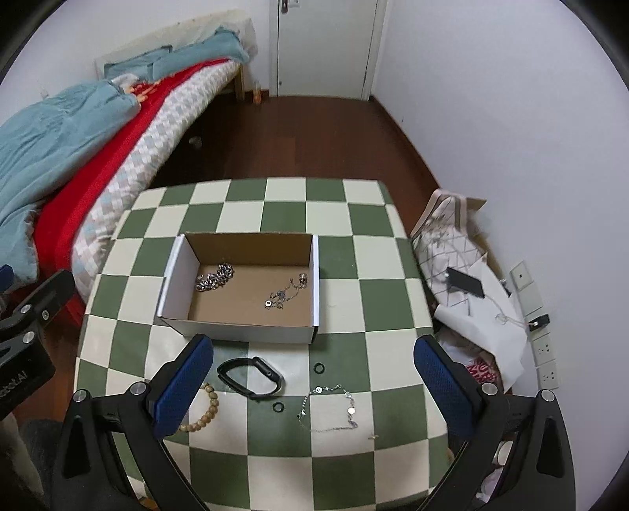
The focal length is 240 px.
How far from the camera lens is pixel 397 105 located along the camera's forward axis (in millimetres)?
1385

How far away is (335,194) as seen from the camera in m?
0.438

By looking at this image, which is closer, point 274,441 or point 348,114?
point 274,441

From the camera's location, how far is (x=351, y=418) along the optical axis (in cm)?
24.4

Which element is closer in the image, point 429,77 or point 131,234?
point 131,234

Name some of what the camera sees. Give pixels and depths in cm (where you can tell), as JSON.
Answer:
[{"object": "open cardboard box", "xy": [240, 326], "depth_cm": 23.3}, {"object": "black wristband", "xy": [251, 378], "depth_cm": 26.3}, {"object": "green-and-white checkered table", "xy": [346, 244], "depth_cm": 37.7}, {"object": "chunky silver chain", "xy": [215, 276]}, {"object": "phone", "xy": [466, 283], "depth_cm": 62.8}, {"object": "thin silver necklace", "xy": [285, 293]}]

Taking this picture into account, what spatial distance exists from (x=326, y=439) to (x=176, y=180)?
1319 mm

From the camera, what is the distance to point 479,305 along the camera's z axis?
584 millimetres

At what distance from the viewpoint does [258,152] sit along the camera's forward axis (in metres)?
1.245

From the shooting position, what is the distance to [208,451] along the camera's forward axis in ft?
0.676

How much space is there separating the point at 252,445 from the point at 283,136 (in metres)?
1.535

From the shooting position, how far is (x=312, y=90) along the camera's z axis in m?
1.772

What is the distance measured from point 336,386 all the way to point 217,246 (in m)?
0.234

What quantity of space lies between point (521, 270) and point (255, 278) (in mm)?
807

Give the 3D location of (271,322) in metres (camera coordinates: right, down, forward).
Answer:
(-0.052, 0.071, 0.303)

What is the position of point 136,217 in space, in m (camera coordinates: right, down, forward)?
(-0.353, -0.099, 0.385)

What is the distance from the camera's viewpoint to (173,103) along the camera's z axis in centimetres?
67.7

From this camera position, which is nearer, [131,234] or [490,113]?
[131,234]
